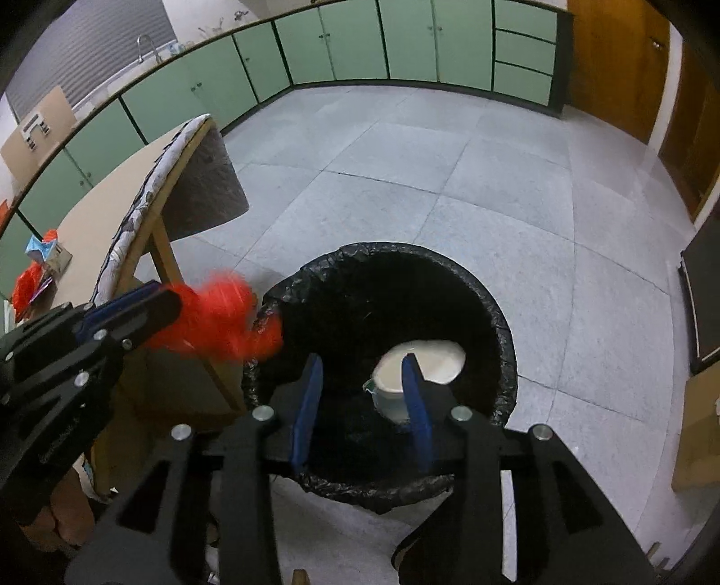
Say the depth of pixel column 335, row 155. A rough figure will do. 107 centimetres
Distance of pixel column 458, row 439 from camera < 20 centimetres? yep
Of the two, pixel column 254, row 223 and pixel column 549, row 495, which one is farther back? pixel column 254, row 223
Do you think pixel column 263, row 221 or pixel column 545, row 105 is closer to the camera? pixel column 263, row 221
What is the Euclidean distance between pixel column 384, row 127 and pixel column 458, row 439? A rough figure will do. 138 centimetres
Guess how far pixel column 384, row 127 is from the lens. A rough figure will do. 116 centimetres
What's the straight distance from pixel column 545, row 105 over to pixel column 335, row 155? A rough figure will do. 131 centimetres
